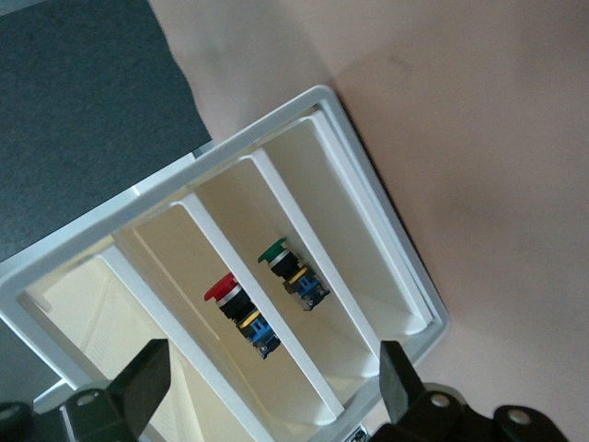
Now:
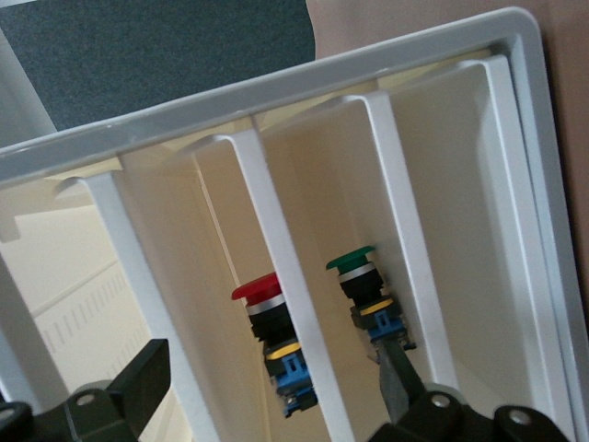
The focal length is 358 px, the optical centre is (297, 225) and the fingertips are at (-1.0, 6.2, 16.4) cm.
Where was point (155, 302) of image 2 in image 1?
[164, 314]
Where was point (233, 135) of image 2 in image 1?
[181, 200]
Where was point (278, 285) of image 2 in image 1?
[234, 281]
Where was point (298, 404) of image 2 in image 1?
[269, 349]
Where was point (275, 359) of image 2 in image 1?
[246, 326]
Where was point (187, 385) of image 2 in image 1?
[199, 357]
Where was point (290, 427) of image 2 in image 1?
[268, 364]
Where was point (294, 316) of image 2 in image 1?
[250, 294]
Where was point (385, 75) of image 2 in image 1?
[258, 140]
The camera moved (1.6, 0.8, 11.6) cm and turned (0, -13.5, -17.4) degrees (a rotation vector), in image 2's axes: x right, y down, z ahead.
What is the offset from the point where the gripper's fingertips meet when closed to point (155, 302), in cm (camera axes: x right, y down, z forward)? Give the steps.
In image 1: (164, 314)
Lens distortion: small
Without the rotation = (164, 314) rotated by (0, 13.5, 17.4) degrees = (234, 280)
Disparity in x = 234 - 155 = 79 px
Pixels from centre = 234 - 297 = -63 px
Depth = (focal length · move right - pixels from centre · move ahead) / disparity = (358 · 1.6 - (-63) · 11.6) / 79 = (572.8 - (-730.8)) / 79 = 1303.6 / 79 = 16.5 cm
Right of the camera = (x - centre x) · depth / focal length = (155 - 297) · 16.5 / 358 = -6.5 cm
Down from the camera = (y - centre y) · depth / focal length = (302 - 225) · 16.5 / 358 = 3.5 cm
From the fingertips = (right, down, depth) - fingertips = (-6.5, 3.5, 16.5) - (-1.0, 6.2, 16.4) = (-5.5, -2.7, 0.1) cm
Between the fingers? no
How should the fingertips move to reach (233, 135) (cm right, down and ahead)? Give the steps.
In image 1: (181, 200)
Lens distortion: small
Without the rotation = (181, 200) rotated by (0, 13.5, 17.4) degrees = (280, 181)
Disparity in x = 280 - 233 = 47 px
Pixels from centre = 280 - 297 = -17 px
Depth = (focal length · move right - pixels from centre · move ahead) / disparity = (358 · 1.6 - (-17) · 11.6) / 47 = (572.8 - (-197.2)) / 47 = 770 / 47 = 16.4 cm
Right of the camera = (x - centre x) · depth / focal length = (233 - 297) · 16.4 / 358 = -2.9 cm
Down from the camera = (y - centre y) · depth / focal length = (135 - 225) · 16.4 / 358 = -4.1 cm
From the fingertips = (right, down, depth) - fingertips = (-2.9, -4.1, 16.4) - (-1.0, 6.2, 16.4) = (-1.9, -10.3, 0.0) cm
Between the fingers? no
